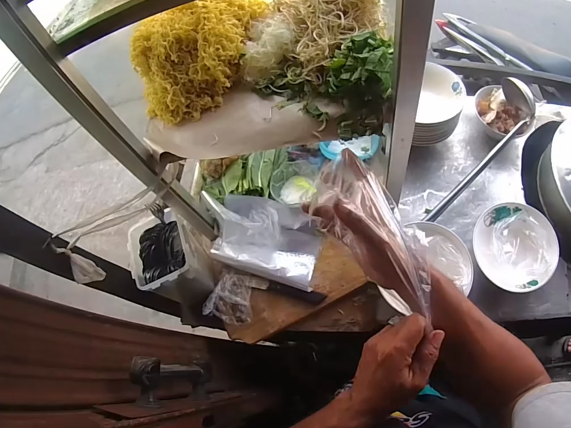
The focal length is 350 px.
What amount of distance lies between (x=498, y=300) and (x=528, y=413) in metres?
0.331

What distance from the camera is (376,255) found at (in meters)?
0.348

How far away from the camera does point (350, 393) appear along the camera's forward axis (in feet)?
1.178

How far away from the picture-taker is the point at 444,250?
1.886 ft

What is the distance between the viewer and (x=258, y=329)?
0.621 metres

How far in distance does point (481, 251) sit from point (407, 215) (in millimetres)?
172

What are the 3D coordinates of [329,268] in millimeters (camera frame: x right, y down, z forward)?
(81, 101, 637)

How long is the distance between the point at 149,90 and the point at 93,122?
146 mm

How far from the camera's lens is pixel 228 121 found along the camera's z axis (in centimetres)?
47.8

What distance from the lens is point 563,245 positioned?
531mm

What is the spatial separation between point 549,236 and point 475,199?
18.8cm

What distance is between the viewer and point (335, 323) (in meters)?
0.615

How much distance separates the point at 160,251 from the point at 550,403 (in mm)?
588

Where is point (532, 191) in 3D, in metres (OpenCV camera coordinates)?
(0.536, -0.061, 0.623)

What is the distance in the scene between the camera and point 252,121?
18.25 inches

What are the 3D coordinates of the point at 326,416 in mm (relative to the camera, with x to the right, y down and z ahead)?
(42, 236, 356)

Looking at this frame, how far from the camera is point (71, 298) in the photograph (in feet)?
6.732
